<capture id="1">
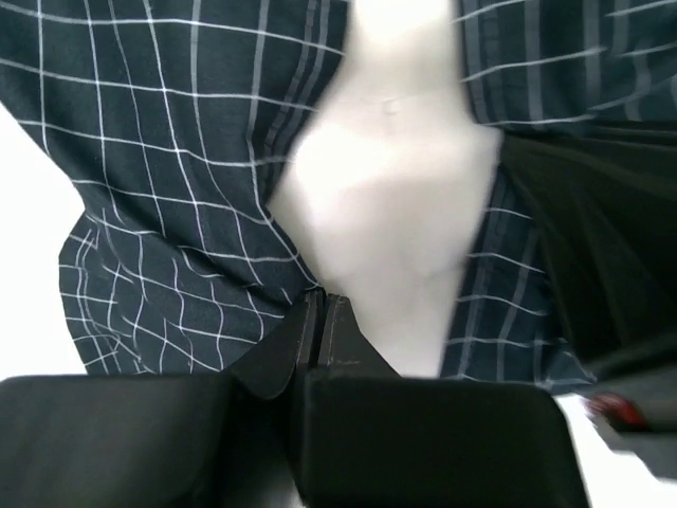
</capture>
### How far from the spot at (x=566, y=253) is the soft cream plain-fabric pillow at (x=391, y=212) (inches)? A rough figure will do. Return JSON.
{"result_in": 2}

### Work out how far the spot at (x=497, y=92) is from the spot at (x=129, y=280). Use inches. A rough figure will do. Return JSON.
{"result_in": 6}

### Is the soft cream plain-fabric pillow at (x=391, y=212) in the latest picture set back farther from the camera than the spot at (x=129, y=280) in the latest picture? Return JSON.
{"result": false}

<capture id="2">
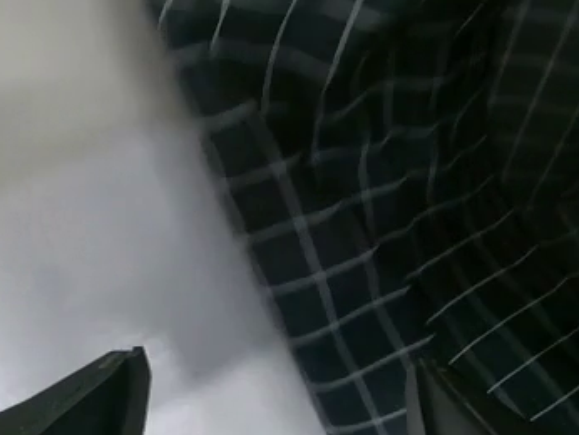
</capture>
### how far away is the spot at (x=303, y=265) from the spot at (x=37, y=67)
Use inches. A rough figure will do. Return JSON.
{"result_in": 4}

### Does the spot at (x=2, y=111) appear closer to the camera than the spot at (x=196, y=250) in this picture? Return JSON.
{"result": true}

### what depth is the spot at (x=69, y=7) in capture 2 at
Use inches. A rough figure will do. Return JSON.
{"result_in": 8}

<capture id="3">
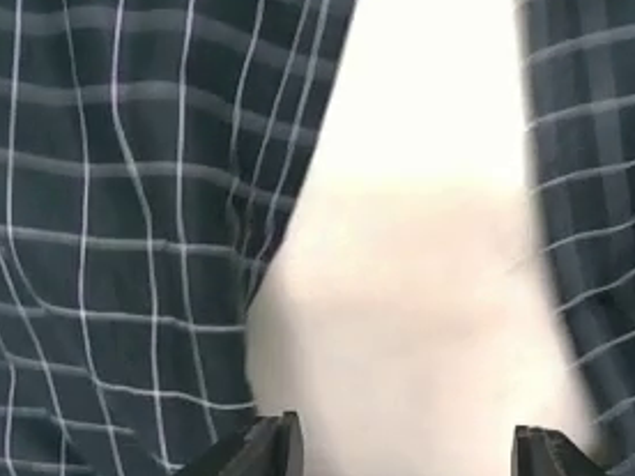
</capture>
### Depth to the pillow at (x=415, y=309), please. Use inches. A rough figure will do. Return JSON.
{"result_in": 10}

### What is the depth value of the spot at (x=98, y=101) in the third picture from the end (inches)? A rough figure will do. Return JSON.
{"result_in": 5}

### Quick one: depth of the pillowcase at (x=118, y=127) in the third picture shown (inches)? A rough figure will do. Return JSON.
{"result_in": 9}

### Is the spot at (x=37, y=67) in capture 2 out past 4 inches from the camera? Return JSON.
{"result": true}

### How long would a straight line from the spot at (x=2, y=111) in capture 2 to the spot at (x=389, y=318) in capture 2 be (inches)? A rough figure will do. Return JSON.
{"result_in": 5}

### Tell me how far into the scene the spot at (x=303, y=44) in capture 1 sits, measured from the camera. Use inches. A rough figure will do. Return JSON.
{"result_in": 5}

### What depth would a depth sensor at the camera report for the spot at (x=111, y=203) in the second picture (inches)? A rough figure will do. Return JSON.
{"result_in": 9}

